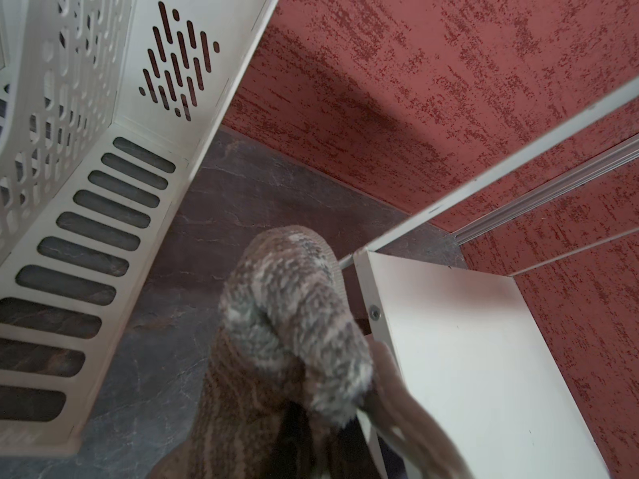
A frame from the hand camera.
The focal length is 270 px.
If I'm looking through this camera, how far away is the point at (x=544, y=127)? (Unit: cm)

That's 51.4 cm.

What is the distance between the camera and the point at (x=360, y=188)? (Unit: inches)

The camera is 23.4 in from the point at (x=360, y=188).

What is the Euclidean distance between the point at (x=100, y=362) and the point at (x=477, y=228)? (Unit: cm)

Approximately 87.8 cm.

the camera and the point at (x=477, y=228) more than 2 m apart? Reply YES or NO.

NO

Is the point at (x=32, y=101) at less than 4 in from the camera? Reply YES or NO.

NO

